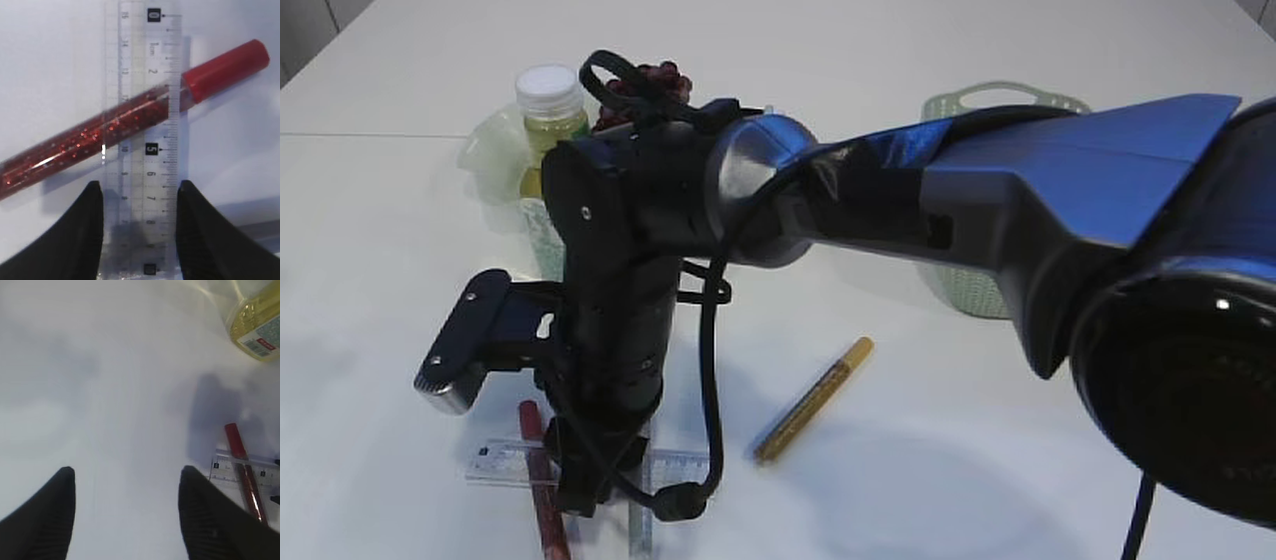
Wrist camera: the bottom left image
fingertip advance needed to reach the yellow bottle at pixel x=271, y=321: 15.4 cm.
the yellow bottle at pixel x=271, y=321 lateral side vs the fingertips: Right.
